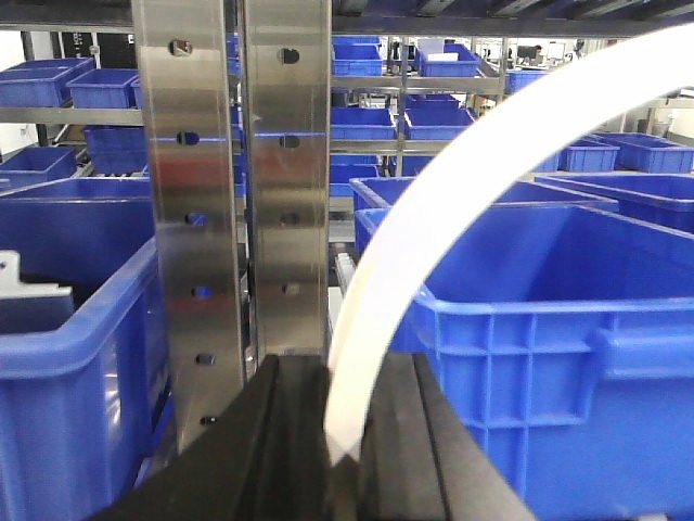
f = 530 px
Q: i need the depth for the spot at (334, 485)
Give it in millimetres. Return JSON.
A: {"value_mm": 92}
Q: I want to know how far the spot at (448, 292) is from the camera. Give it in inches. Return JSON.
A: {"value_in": 29.6}
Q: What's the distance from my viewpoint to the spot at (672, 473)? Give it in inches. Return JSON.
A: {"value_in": 14.6}
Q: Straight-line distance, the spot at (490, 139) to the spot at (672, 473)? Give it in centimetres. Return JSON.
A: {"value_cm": 38.2}
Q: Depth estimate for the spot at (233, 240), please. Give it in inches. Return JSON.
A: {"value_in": 12.6}
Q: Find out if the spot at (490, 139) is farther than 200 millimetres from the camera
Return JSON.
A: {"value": false}
